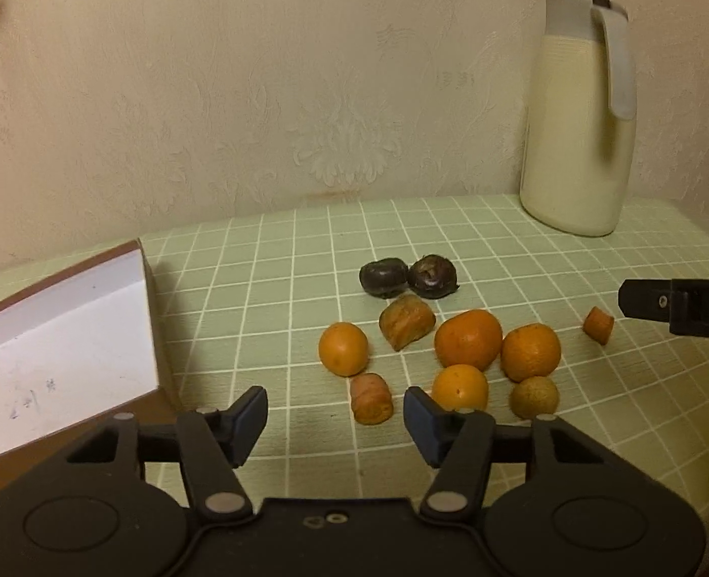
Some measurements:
What's the camera depth reading for the box at [57, 336]? Tell me briefly.
It's about 10.7 inches away.
The brownish chunk at [407, 320] from the surface at [121, 193], distance? Tell me briefly.
Close to 15.9 inches.
How far from the camera would you say the surface at [451, 220] is? Tell me briefly.
Roughly 15.6 inches from the viewpoint.
the camera and the green checked table at [599, 418] more than 3 inches apart?
yes
Determine whether the brownish chunk at [407, 320] is positioned farther from the camera than the short orange stub at [371, 397].
yes
Is the surface at [501, 287] in front of the surface at [419, 238], as seen from the camera?
yes
